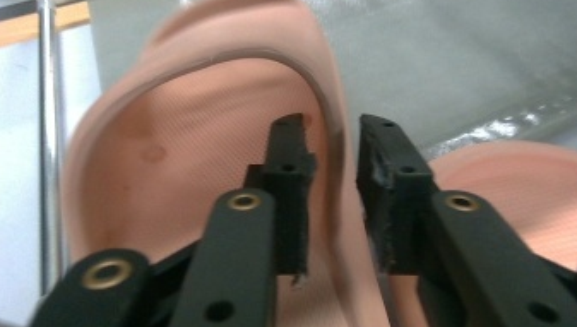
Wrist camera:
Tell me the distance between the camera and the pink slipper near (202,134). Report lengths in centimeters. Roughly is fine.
Roughly 16 centimeters

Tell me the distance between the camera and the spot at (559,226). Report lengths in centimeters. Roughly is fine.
Roughly 12 centimeters

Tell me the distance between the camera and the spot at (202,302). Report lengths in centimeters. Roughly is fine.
Roughly 5 centimeters

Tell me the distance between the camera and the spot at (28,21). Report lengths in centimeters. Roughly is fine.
Roughly 27 centimeters

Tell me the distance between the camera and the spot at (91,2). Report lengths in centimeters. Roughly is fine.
Roughly 28 centimeters

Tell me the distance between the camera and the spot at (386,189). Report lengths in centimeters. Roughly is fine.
Roughly 9 centimeters

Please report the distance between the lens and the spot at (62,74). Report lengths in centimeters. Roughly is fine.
Roughly 24 centimeters

